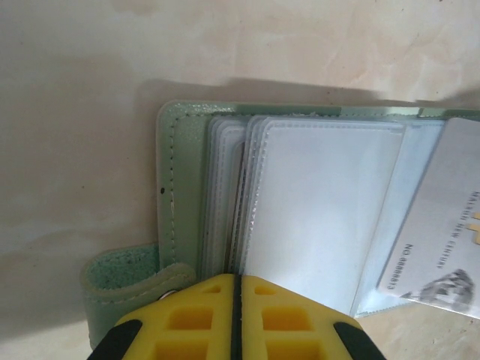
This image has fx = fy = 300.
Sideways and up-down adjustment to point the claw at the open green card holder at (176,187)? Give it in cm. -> Left: 1.7 cm, then up: 3.6 cm
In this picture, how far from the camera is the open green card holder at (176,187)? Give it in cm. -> Around 8.0 cm
